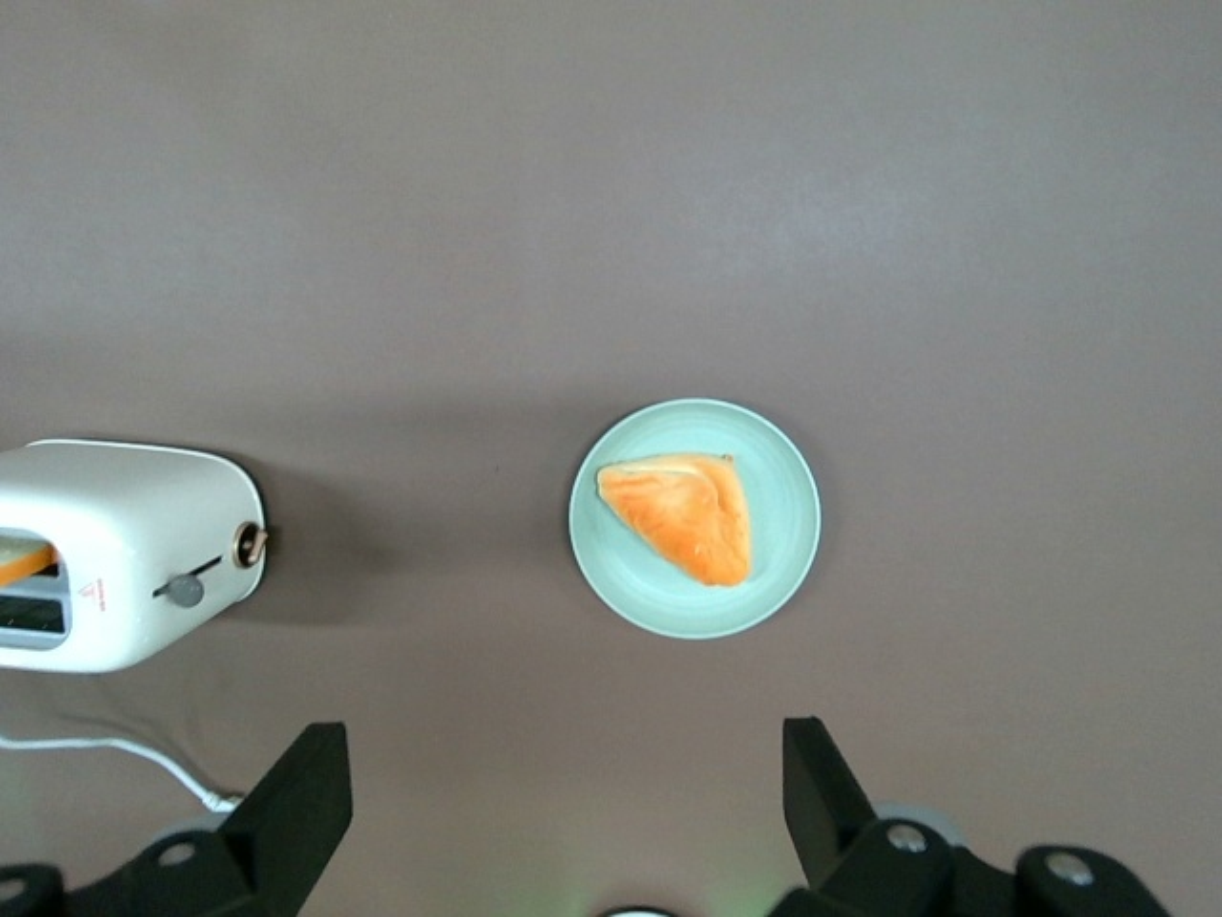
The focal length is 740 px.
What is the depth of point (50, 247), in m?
0.607
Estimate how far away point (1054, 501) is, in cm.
58.1
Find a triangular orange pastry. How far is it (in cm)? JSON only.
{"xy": [682, 512], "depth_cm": 56.2}
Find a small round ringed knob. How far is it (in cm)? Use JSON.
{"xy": [245, 545], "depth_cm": 59.8}
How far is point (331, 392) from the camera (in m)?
0.612
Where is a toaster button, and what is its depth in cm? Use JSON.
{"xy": [186, 593], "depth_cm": 50.4}
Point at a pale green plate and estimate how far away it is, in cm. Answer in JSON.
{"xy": [776, 470], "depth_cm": 58.1}
